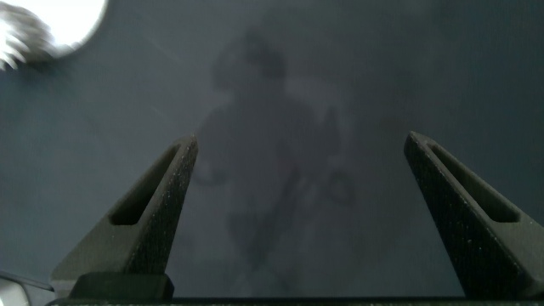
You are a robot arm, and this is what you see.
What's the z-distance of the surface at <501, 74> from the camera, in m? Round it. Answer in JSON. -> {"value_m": 0.25}
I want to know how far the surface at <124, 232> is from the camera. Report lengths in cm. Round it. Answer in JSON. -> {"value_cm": 7}
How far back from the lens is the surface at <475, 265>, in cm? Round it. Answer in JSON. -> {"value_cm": 8}
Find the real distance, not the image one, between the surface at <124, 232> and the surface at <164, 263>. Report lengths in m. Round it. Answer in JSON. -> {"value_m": 0.02}
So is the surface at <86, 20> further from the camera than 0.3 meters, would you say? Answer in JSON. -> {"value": false}
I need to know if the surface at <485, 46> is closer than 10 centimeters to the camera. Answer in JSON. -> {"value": false}
